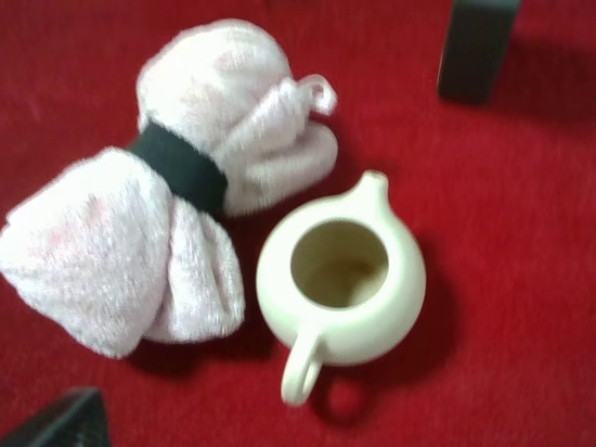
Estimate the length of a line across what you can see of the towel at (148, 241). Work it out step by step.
True span ≈ 16.9 cm
Opposite edges: (67, 330), (296, 80)
Span in pixels = √((296 − 67)² + (330 − 80)²) = 339 px
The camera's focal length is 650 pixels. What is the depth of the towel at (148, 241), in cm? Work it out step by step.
Depth = focal length × true span / span in pixels = 650 × 16.9 / 339 = 32.4 cm
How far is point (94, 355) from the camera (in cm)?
36.3
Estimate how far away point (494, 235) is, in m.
0.38
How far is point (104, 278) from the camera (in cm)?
30.6
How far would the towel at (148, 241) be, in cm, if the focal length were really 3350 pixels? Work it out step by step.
Depth = focal length × true span / span in pixels = 3350 × 16.9 / 339 = 167.0 cm
